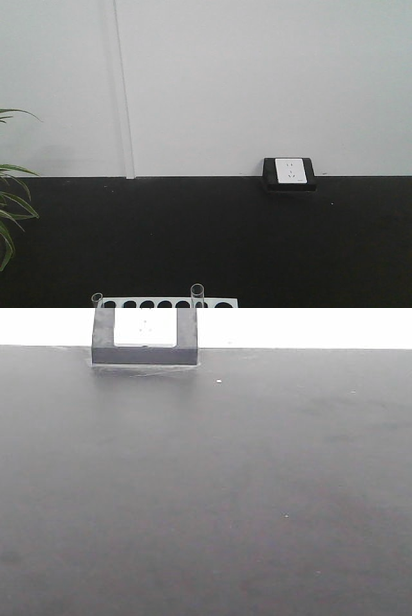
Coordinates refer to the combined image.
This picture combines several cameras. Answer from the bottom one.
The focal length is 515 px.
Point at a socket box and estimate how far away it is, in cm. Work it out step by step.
Location: (144, 332)
Edge pixels: (93, 334), (197, 334)
Apparent span = 197 − 93 = 104 px
Actual span ≈ 14.4 cm
Distance from the camera = focal length × actual span / apparent span = 515 × 14.4 / 104 = 71.3 cm
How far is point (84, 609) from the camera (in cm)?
32.3
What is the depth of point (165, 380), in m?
0.671
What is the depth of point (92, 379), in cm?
67.4
